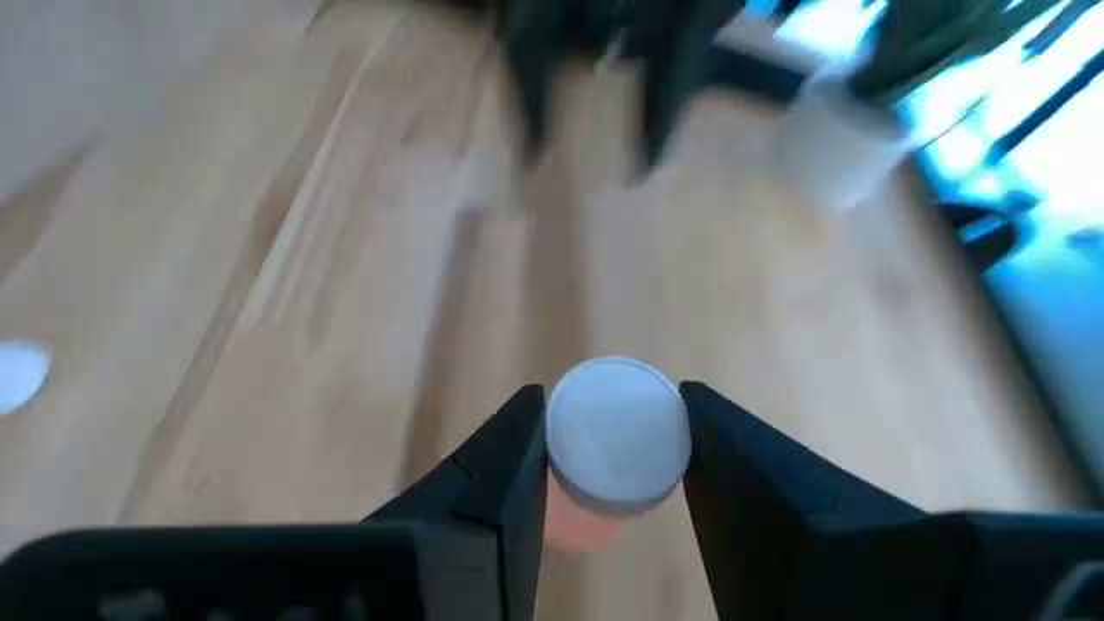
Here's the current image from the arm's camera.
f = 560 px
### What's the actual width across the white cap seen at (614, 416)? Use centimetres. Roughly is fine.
approx. 2 cm

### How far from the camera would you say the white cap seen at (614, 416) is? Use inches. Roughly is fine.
approx. 4 in

